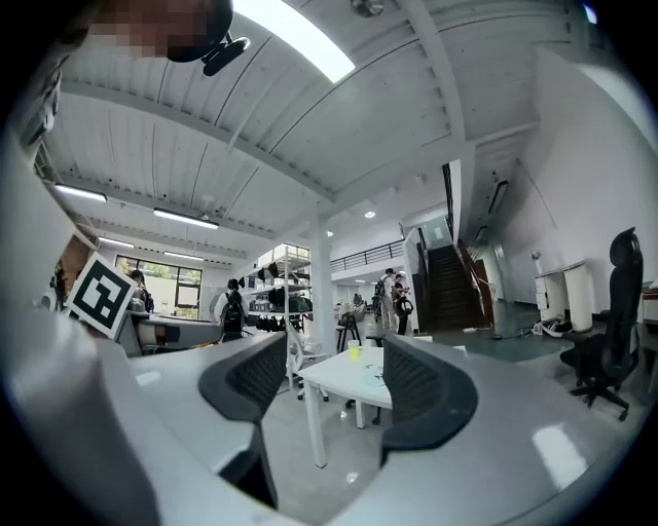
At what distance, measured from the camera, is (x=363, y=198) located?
7.464 ft

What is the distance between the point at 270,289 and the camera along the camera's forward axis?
2.329m

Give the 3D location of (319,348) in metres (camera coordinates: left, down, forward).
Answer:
(0.202, 1.313, 2.102)

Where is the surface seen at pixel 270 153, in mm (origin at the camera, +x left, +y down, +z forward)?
(768, -1317, 1635)

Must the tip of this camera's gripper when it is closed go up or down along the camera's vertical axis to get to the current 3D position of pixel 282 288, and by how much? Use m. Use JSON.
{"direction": "down", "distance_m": 0.350}

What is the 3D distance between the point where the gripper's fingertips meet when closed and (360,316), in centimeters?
249.1

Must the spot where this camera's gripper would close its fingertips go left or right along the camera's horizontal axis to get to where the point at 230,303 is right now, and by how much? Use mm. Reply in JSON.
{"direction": "left", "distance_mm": 1385}

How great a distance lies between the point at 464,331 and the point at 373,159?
338.0 centimetres

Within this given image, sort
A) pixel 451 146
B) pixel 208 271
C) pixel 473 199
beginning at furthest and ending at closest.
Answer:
1. pixel 208 271
2. pixel 473 199
3. pixel 451 146

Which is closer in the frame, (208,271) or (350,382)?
(350,382)

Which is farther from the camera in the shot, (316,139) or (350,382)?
(316,139)

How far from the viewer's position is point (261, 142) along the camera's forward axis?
1459 mm

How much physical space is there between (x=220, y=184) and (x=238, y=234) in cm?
189.1

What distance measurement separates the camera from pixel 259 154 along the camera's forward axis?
1520 millimetres

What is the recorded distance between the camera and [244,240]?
4.010m

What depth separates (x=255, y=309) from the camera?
9.957ft

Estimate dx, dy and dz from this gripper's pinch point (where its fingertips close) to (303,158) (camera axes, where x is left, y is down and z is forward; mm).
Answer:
(368, -1356, 1677)

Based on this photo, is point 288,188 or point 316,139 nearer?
point 316,139

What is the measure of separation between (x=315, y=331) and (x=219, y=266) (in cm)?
519.9

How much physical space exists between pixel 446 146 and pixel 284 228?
3.223 meters

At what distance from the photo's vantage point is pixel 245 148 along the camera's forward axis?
1379 mm

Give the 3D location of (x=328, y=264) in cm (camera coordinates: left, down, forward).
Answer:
(7.3, 7.9, 253.1)

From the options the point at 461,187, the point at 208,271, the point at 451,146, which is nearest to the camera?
the point at 451,146

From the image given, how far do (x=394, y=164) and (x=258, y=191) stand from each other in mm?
2087

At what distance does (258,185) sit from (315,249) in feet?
4.433

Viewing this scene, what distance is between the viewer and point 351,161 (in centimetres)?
188.2

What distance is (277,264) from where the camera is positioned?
100.15 inches
